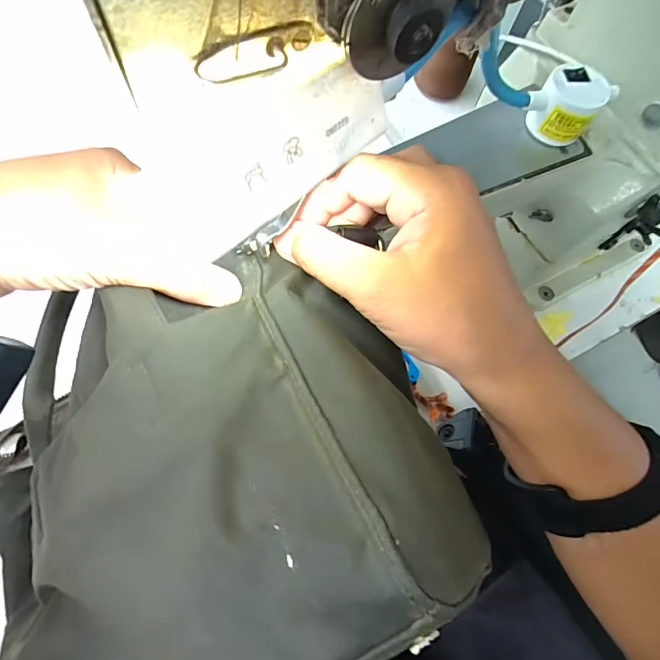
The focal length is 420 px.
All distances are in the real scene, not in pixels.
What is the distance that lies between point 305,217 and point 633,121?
22.5cm

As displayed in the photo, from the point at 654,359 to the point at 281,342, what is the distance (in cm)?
63.6

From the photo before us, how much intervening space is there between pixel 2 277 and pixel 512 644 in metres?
0.466

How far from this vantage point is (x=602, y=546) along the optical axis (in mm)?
213

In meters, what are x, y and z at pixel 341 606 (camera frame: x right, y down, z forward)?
(0.003, 0.085, 0.129)

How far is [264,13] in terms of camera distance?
3.81 inches

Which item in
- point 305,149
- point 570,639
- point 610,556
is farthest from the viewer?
point 570,639

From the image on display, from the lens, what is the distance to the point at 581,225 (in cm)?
31.1

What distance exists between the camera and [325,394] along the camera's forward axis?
0.172 m

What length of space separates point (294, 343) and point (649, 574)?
204mm

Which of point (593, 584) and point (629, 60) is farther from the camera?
point (629, 60)

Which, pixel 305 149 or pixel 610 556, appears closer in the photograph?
pixel 305 149

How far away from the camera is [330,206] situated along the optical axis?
20.6 cm

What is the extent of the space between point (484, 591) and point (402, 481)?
33.1cm

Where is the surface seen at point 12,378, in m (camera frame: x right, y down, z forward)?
(-0.168, 0.026, 0.223)

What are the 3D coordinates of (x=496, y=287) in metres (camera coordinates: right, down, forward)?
(0.071, -0.018, 0.179)

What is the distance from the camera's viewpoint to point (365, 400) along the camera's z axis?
0.549ft

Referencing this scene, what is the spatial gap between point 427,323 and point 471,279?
2.5 centimetres

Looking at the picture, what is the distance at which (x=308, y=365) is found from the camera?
0.180 meters

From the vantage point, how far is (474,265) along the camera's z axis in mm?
174

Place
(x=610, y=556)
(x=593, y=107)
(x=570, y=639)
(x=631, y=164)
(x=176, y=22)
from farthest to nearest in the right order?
(x=570, y=639) → (x=631, y=164) → (x=593, y=107) → (x=610, y=556) → (x=176, y=22)

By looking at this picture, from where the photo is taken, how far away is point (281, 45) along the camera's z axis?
10.7 centimetres

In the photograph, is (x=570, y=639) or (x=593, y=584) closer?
(x=593, y=584)
